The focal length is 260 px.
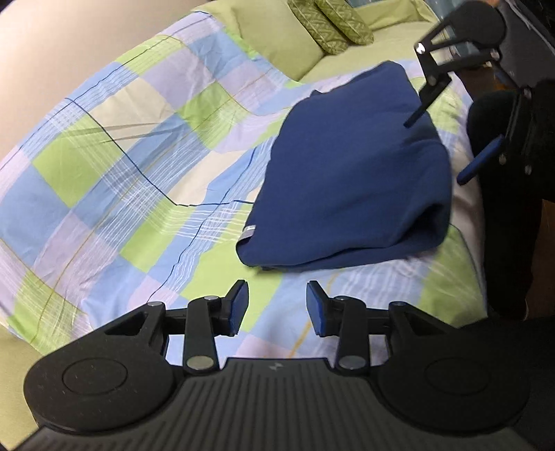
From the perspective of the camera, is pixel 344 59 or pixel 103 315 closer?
pixel 103 315

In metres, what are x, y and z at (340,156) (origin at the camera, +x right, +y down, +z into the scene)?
(0.075, -0.083, 0.294)

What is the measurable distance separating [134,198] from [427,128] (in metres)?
0.533

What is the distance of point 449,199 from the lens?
0.594 ft

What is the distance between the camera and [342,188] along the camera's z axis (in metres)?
0.262

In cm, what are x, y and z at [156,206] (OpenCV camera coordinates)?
(-26.1, -4.4, 52.2)

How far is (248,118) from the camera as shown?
65.3cm

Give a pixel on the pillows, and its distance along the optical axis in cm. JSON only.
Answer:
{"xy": [330, 24], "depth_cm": 83.6}

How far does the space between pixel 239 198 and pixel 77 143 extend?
377 mm

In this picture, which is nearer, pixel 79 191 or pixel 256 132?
pixel 79 191

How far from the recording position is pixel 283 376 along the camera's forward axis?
5.6 cm

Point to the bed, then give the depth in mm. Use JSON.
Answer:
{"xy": [392, 45], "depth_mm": 693}

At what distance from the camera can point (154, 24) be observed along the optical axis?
737mm

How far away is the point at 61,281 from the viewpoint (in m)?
0.386

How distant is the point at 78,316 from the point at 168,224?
11.36 inches

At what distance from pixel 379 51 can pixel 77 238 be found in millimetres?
1030

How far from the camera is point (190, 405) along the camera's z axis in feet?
0.142

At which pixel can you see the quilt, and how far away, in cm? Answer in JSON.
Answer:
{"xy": [121, 156], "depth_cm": 46.4}

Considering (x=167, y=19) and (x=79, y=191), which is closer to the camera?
(x=79, y=191)

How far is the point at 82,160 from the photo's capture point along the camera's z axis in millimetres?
410
